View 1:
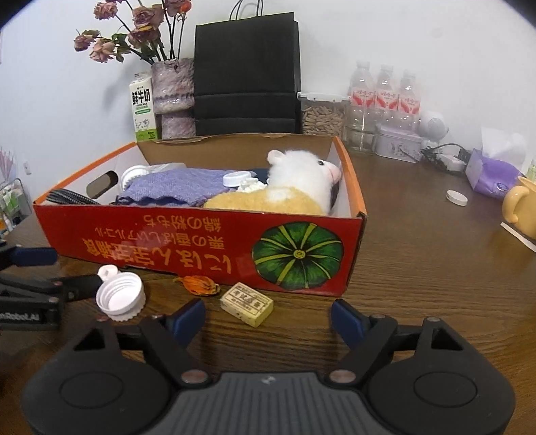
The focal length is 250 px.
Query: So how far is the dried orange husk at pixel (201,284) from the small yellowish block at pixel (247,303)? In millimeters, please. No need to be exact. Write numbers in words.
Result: forty millimetres
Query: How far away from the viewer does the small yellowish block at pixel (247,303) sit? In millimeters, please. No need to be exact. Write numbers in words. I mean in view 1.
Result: one hundred sixty-one millimetres
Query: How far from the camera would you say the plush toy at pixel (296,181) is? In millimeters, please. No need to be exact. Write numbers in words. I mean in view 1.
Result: one hundred ninety-five millimetres
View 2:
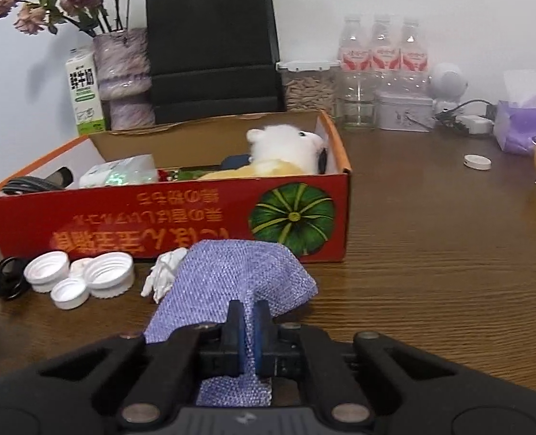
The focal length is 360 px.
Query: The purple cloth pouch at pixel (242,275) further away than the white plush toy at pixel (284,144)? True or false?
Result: false
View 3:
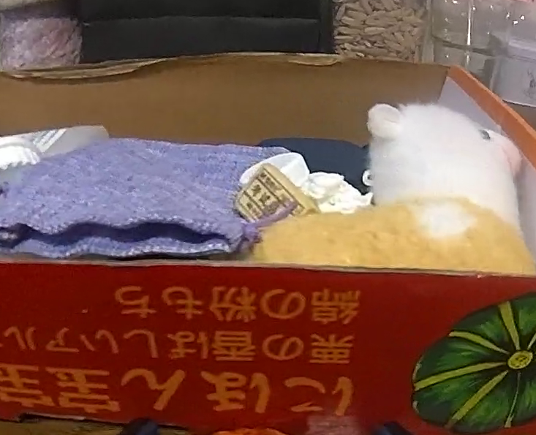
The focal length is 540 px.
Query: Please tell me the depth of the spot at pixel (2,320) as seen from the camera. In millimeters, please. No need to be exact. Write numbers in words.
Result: one hundred thirty-two millimetres
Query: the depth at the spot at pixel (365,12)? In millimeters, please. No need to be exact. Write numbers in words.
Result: five hundred twenty-three millimetres
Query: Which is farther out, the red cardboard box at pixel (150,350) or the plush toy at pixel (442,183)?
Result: the plush toy
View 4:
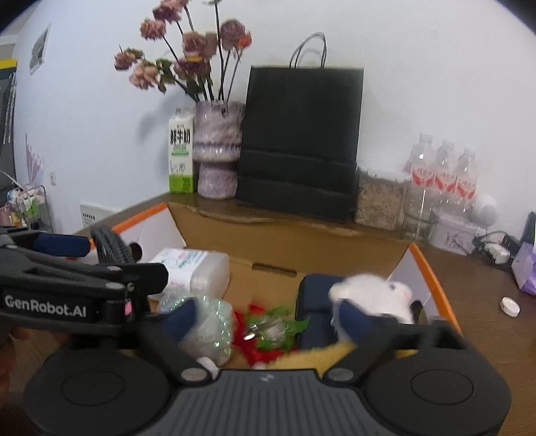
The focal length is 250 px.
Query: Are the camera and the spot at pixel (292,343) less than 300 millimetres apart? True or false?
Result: true
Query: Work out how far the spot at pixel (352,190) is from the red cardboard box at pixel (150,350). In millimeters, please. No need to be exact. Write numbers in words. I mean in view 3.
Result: one hundred three millimetres
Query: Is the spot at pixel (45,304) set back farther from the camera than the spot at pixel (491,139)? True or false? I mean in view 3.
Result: false
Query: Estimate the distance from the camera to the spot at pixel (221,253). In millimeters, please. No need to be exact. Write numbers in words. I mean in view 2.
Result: one hundred seventy-four millimetres
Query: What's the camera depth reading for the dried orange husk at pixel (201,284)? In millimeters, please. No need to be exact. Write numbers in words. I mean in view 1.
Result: one hundred seventy-eight millimetres
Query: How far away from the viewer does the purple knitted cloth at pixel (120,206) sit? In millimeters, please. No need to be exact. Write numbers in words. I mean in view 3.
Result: one hundred seventy-two millimetres
